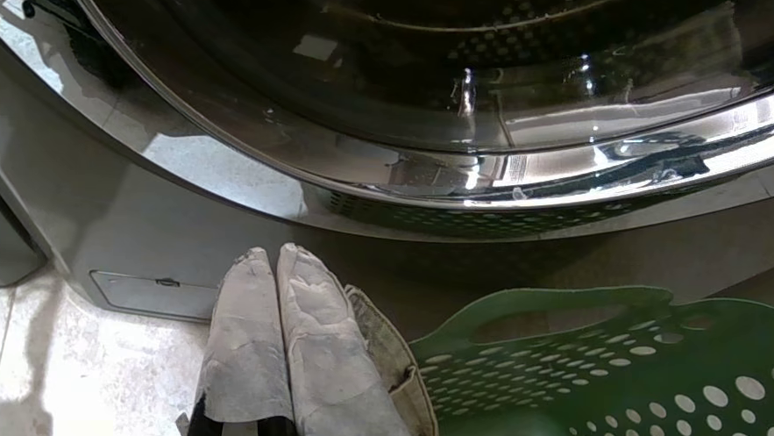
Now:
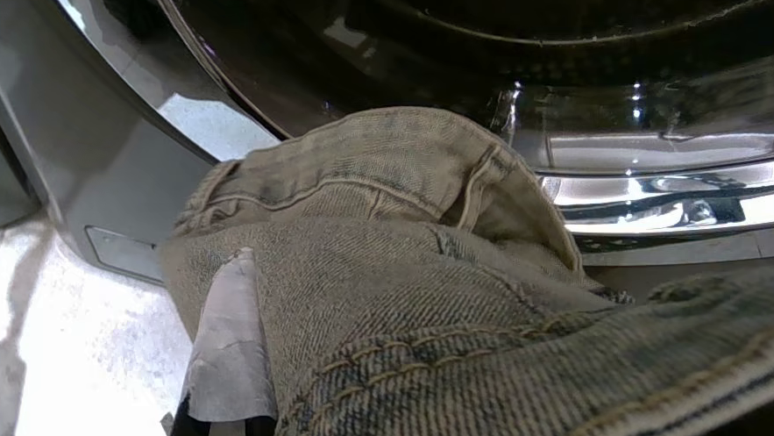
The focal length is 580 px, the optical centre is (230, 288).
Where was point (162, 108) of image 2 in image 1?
[148, 150]
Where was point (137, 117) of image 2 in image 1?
[125, 162]
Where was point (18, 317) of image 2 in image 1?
[39, 369]
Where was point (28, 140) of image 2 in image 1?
[25, 199]
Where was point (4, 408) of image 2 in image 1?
out of view
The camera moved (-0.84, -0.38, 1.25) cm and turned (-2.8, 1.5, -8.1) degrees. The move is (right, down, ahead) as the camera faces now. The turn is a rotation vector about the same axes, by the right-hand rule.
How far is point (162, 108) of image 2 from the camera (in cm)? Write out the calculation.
Match in image 1: (148, 150)
Lens distortion: small
Without the rotation = (148, 150) rotated by (2.8, -1.5, 8.1) degrees = (154, 108)
Disparity in x = 154 - 162 = -8 px, too small to triangulate
Depth by eye: about 34.1 cm
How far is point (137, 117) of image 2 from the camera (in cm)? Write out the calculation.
Match in image 1: (125, 162)
Lens distortion: small
Without the rotation = (125, 162) rotated by (2.8, -1.5, 8.1) degrees = (129, 116)
Disparity in x = 129 - 137 = -8 px, too small to triangulate
Depth by eye: about 35.9 cm
